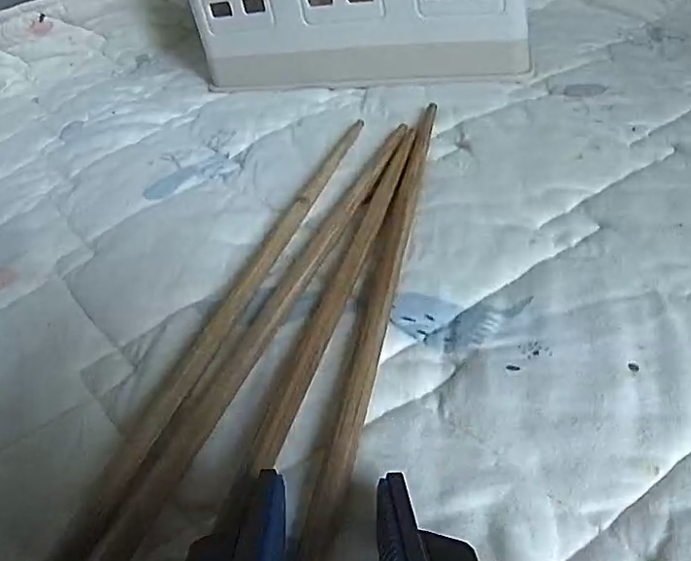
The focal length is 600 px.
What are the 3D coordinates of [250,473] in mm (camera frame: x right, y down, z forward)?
(-22, 46, 136)

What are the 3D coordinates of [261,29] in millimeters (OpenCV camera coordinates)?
(-46, -143, 316)

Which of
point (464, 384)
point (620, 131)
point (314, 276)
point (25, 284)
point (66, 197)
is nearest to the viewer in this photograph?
point (464, 384)

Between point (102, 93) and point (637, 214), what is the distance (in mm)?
367

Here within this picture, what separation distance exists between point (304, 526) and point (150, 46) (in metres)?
0.447

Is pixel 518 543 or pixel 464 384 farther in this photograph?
pixel 464 384

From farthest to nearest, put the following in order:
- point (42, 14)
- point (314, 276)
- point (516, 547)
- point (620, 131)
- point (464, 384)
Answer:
1. point (42, 14)
2. point (620, 131)
3. point (314, 276)
4. point (464, 384)
5. point (516, 547)

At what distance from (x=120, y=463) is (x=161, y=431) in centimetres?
1.4

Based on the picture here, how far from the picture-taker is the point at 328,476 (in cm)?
13.5

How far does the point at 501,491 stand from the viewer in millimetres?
125

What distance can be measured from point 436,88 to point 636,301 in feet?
0.580

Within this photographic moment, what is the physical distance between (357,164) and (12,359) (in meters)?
0.155

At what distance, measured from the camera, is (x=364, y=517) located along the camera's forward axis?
0.410ft

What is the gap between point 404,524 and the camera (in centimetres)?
9.7

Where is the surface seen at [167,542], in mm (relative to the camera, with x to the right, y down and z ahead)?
(-42, 61, 126)

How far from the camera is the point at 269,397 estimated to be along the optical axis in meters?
0.157

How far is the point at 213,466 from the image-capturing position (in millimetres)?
142

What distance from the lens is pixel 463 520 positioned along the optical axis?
4.77 inches

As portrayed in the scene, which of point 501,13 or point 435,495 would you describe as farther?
point 501,13

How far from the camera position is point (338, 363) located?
0.163 metres

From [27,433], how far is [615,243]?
19.7 cm

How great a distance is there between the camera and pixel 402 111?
0.283m

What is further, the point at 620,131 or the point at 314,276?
the point at 620,131
